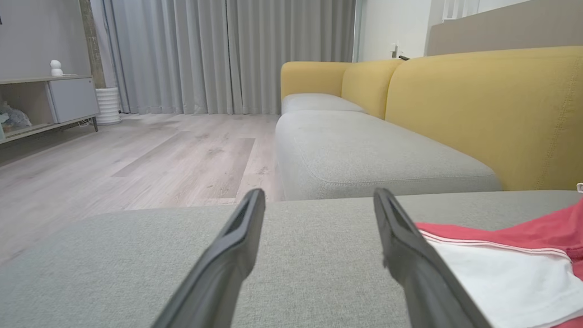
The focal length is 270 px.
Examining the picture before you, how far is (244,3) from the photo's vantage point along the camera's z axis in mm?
3323

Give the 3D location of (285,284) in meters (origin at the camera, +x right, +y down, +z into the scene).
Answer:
(-0.006, 0.117, 0.262)

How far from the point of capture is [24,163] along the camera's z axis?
178.6cm

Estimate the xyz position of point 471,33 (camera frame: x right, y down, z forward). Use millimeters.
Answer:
(896, -656, 1289)

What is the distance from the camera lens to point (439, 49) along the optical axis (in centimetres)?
156.6

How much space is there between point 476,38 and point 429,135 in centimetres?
58.0

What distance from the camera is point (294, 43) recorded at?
3.477 m

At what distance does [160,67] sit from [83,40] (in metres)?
0.775

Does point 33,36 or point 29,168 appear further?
point 33,36

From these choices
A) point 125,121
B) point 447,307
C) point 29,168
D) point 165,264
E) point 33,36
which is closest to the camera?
point 447,307

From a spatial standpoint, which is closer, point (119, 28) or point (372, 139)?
point (372, 139)

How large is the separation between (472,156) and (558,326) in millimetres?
809

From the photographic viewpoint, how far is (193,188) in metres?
1.417

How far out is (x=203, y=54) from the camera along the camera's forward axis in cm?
347.7

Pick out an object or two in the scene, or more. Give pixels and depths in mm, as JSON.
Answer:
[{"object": "yellow backrest", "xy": [519, 112], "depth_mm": 682}, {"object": "low cabinet", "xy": [26, 106], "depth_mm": 2110}]

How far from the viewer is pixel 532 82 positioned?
2.129 feet

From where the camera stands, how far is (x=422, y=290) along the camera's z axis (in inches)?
2.56

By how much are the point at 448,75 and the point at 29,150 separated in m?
2.711
